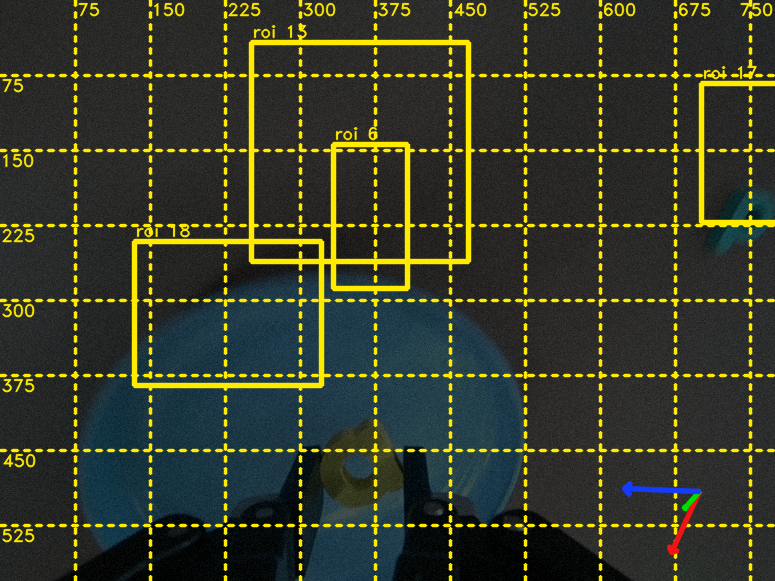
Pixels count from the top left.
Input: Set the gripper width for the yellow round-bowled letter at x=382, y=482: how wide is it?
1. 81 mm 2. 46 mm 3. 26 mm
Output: 3
